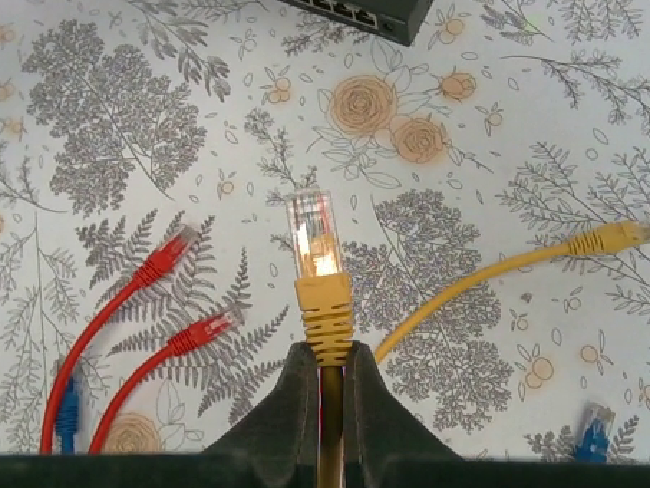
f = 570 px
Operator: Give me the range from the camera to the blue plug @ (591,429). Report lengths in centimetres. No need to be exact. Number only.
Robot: 26
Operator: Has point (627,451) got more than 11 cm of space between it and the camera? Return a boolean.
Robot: True
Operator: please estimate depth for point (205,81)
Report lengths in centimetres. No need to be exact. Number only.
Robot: 36
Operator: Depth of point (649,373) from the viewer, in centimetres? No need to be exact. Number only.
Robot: 27
